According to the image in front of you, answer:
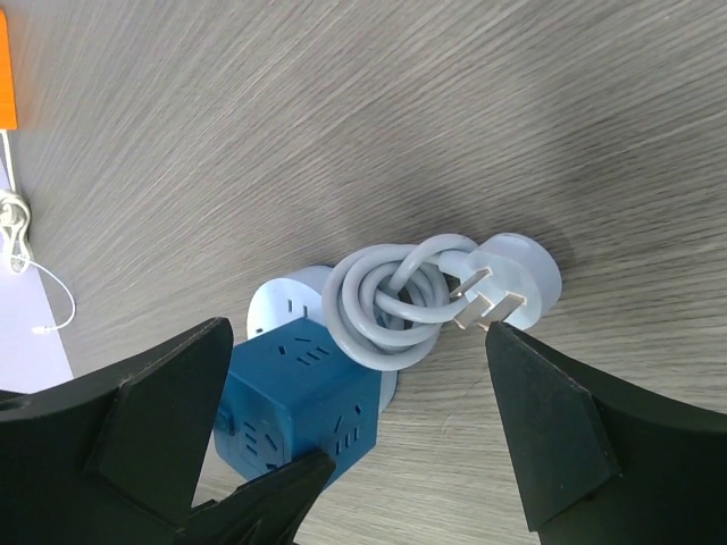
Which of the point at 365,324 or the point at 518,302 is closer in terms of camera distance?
the point at 518,302

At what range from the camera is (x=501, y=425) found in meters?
0.214

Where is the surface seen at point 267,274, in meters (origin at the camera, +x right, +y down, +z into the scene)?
(-0.068, 0.001, 0.312)

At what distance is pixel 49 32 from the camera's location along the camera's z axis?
48.0 cm

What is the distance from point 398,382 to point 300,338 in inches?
2.61

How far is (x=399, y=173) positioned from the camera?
0.720 ft

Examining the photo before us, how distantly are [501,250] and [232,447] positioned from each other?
0.152 metres

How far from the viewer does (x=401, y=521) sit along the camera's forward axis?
279 millimetres

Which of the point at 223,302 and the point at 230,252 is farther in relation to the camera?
the point at 223,302

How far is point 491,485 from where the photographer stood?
0.226 meters

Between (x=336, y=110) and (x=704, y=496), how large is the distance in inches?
8.71

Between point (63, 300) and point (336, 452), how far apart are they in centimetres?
67.5

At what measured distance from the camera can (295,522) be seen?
17.9cm

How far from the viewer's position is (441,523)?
0.840 ft

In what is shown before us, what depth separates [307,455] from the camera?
7.18 inches

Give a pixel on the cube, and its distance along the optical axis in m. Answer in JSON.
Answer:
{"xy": [295, 397], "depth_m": 0.179}

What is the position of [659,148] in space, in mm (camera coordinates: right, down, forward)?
(99, -42, 148)

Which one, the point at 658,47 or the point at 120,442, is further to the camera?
the point at 658,47
